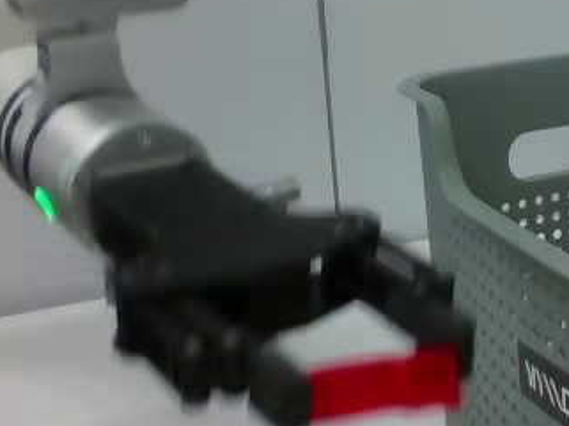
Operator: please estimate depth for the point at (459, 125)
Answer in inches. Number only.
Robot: 21.1
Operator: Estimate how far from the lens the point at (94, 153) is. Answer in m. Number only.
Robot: 0.449
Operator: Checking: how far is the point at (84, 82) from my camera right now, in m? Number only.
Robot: 0.480
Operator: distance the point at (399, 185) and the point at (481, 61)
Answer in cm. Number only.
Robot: 12.5
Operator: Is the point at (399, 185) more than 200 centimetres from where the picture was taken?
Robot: No
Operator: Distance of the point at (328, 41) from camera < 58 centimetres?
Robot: No
